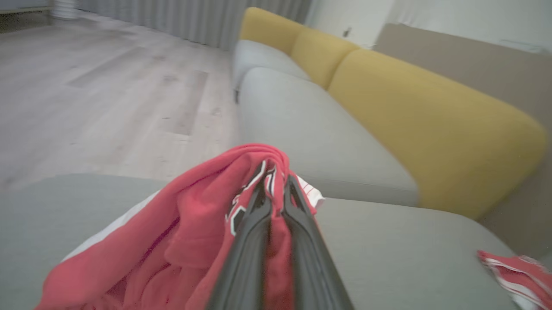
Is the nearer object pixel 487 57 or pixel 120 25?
pixel 487 57

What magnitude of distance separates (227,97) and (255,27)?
119.3 centimetres

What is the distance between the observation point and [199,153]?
3.440ft

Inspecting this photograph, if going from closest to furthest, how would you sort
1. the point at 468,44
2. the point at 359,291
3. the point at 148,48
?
the point at 359,291, the point at 468,44, the point at 148,48

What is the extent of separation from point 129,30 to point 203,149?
98.73 inches

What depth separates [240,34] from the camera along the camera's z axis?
2470 millimetres

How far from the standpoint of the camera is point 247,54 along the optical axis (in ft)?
5.68

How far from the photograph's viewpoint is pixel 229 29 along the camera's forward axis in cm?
308.1

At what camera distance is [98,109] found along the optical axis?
42.00 inches

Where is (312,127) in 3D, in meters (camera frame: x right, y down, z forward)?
(0.135, -0.137, 0.779)

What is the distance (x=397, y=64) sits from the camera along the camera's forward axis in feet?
3.51

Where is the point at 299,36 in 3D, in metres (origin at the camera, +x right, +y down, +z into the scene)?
(0.262, -1.474, 2.395)

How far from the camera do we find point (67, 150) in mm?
802

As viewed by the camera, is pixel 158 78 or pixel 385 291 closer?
pixel 385 291

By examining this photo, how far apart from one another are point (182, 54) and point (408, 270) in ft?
8.98

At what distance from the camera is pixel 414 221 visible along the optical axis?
483mm

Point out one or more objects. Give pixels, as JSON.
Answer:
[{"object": "cloth", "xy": [181, 224]}]

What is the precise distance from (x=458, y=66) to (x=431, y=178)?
27.38 inches
